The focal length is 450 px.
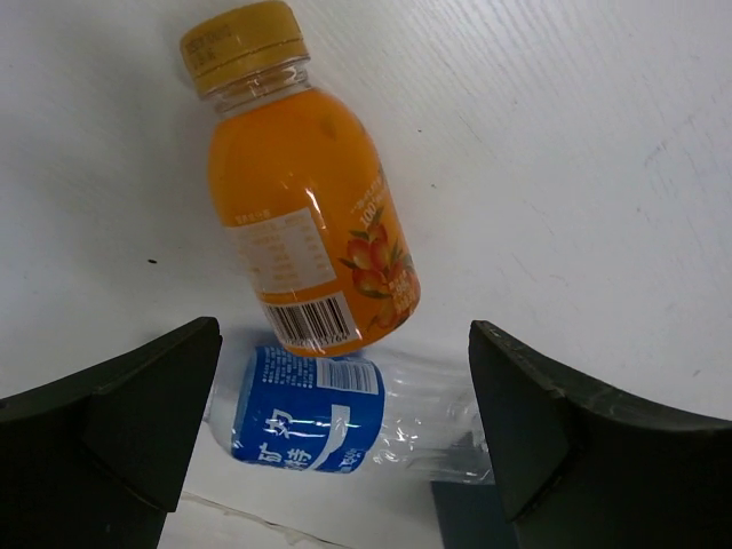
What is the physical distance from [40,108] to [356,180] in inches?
5.06

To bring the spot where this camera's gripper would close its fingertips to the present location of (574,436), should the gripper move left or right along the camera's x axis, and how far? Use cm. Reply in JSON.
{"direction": "right", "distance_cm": 4.2}

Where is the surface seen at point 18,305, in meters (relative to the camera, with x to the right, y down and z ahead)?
(-0.169, 0.014, 0.222)

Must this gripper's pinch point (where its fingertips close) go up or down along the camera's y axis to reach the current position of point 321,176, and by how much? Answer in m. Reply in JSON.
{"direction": "up", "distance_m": 0.049}

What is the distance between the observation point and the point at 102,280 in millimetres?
220

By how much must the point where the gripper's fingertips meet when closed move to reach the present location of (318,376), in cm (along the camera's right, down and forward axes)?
(-1.4, 3.3, 8.0)

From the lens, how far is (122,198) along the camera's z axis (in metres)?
0.196

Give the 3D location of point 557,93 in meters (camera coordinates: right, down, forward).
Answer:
(0.087, -0.080, 0.193)

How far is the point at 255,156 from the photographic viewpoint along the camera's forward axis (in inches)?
5.49

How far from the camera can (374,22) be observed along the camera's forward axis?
0.168 meters

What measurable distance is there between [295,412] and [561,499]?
0.513ft

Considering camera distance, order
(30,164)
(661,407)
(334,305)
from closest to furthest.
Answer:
(661,407) < (334,305) < (30,164)

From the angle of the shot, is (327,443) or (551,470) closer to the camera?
(551,470)

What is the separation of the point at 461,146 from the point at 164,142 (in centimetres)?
12.8

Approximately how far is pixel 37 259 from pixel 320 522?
319mm

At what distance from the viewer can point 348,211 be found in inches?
5.69

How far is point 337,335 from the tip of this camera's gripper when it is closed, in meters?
0.008

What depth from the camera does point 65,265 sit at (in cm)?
21.2

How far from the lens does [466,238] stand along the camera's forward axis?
233 millimetres

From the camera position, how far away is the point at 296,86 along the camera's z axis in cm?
14.6

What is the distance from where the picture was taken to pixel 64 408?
0.075 metres

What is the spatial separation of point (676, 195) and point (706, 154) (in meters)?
0.022

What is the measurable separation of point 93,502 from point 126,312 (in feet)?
0.555

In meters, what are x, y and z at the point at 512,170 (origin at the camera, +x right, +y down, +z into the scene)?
(0.074, -0.051, 0.213)

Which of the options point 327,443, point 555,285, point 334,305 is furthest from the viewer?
point 555,285

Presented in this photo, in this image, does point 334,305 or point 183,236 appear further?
point 183,236

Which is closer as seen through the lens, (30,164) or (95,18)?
(95,18)
